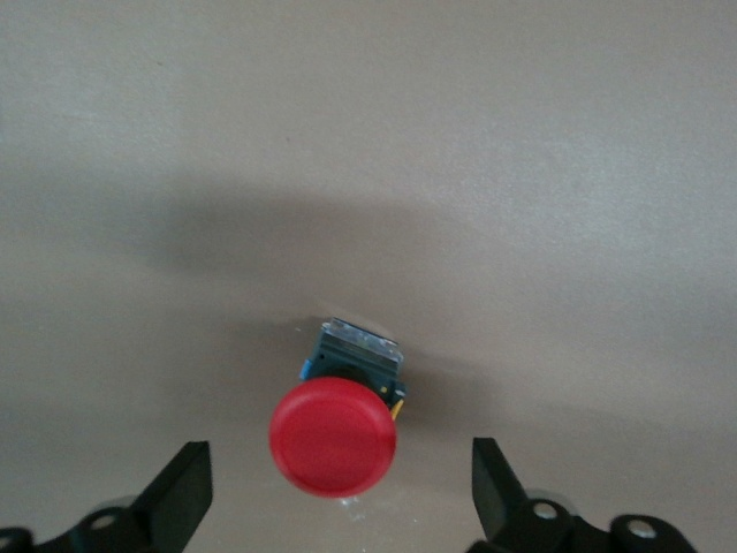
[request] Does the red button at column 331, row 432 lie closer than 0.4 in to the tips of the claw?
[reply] no
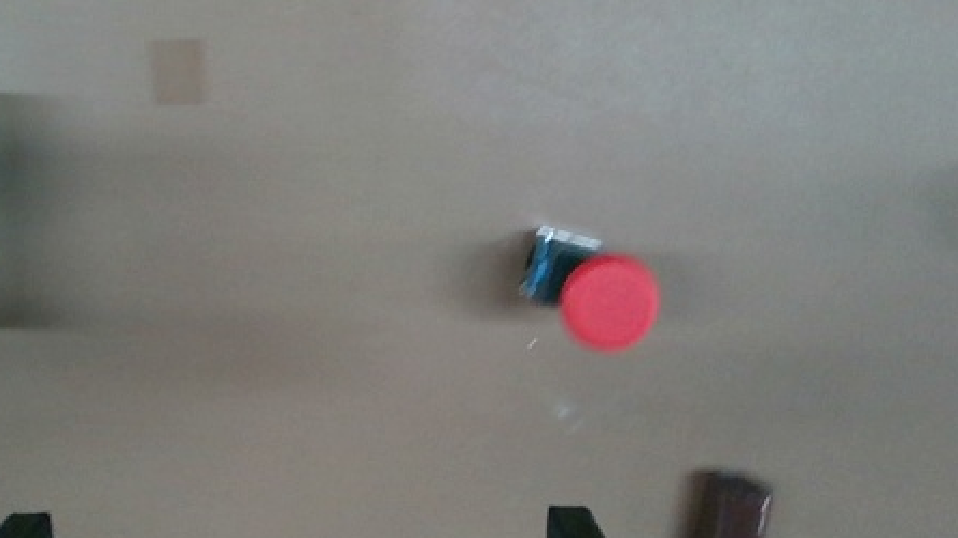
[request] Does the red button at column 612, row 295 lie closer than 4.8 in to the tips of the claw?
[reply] no
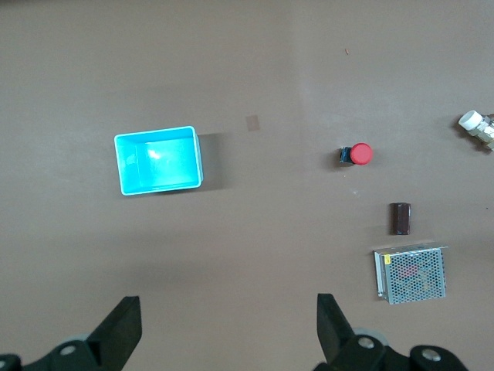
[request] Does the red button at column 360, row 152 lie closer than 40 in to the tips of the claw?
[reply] yes
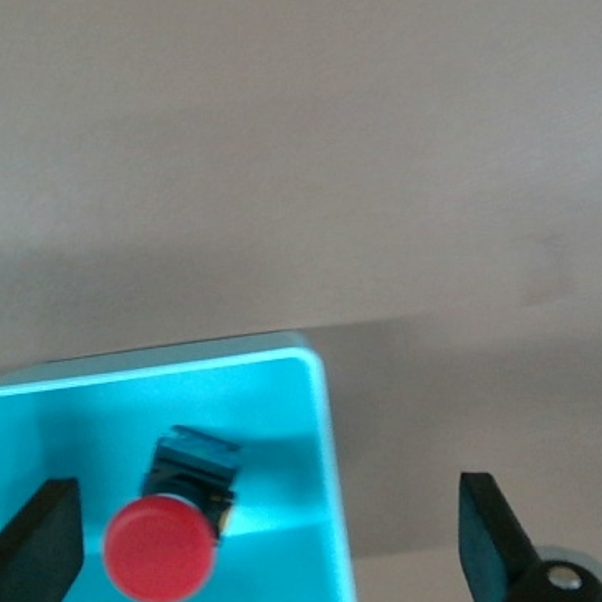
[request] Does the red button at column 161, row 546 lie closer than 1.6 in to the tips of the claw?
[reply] no
